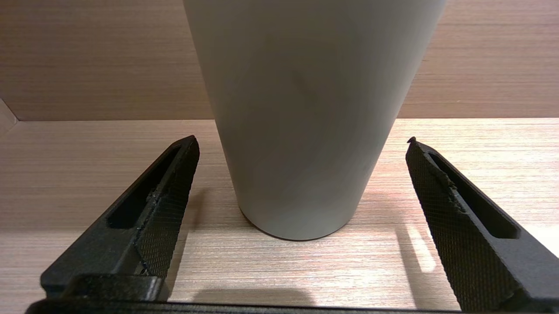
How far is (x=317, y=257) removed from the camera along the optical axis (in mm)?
124

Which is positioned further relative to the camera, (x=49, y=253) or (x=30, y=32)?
(x=30, y=32)

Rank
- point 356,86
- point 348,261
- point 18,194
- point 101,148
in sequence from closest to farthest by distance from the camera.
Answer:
point 356,86, point 348,261, point 18,194, point 101,148

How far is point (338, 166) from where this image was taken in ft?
0.30

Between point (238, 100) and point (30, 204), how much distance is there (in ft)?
0.46

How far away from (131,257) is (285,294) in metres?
0.06

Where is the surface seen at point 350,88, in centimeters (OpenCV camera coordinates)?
(1.7, -1.8, 6.9)

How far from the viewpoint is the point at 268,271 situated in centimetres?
11.9

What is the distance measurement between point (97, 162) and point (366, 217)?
0.527 feet

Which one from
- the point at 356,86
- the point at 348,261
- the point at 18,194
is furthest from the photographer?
the point at 18,194

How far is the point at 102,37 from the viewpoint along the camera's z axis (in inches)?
6.37

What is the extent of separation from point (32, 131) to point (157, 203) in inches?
7.10

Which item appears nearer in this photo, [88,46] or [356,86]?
[356,86]

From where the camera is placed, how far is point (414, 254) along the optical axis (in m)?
0.13

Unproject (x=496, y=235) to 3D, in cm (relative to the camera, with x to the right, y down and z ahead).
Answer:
(6.2, 2.1, 8.1)

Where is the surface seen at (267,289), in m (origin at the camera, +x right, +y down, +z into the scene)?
(-0.005, 0.051, 0.112)

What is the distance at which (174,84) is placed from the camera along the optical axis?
0.19 metres

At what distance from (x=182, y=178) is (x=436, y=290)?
0.11m

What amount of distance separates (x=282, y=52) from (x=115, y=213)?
6.3 centimetres

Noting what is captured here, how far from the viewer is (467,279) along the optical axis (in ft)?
0.26

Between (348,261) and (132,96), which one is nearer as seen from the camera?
(348,261)

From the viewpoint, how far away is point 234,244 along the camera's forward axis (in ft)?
0.42

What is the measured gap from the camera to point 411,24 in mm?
63
